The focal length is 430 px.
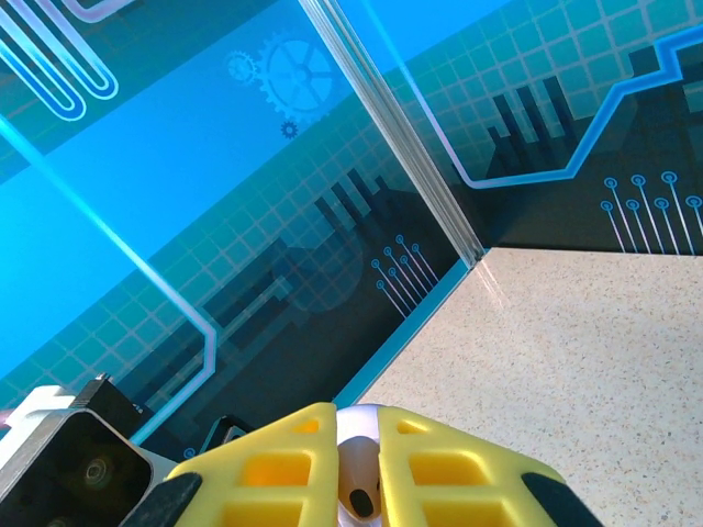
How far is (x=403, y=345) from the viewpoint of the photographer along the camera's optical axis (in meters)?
0.819

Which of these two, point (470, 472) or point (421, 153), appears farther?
point (421, 153)

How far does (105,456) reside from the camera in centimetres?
13.7

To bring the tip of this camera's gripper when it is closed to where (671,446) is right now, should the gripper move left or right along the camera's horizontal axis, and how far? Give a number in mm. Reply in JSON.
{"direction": "right", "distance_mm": 314}

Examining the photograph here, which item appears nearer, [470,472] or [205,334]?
[470,472]

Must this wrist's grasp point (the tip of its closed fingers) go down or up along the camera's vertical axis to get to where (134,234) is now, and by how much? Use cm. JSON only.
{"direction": "up", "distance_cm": 8.5}

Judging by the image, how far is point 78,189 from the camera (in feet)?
1.977

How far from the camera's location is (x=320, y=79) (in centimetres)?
76.4

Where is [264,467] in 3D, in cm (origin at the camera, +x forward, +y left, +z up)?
(7.2, 1.5, -3.3)

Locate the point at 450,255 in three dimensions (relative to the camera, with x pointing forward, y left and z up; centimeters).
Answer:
(93.9, -21.3, 2.8)

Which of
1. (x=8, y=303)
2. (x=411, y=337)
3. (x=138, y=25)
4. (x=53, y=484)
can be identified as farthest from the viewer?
(x=411, y=337)

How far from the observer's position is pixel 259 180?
72.6 cm

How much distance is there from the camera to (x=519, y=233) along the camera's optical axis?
0.816 metres

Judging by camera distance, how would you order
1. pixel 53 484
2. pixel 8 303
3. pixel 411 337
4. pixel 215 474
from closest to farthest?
1. pixel 215 474
2. pixel 53 484
3. pixel 8 303
4. pixel 411 337

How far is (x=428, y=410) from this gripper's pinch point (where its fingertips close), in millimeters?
592

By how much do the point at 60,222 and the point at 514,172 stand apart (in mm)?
698

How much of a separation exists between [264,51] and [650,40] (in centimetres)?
54.5

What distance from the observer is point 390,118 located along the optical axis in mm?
813

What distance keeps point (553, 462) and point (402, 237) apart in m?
0.501

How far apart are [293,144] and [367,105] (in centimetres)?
16.6

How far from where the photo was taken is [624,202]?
0.608m

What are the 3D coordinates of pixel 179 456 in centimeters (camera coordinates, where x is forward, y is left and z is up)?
(69.4, 28.2, -30.6)

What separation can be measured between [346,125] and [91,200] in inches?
17.29

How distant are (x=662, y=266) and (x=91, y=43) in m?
0.859

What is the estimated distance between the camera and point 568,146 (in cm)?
61.1

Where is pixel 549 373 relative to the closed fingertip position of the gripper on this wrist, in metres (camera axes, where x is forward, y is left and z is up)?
(0.476, -0.260, -0.106)

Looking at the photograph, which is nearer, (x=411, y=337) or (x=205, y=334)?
(x=205, y=334)
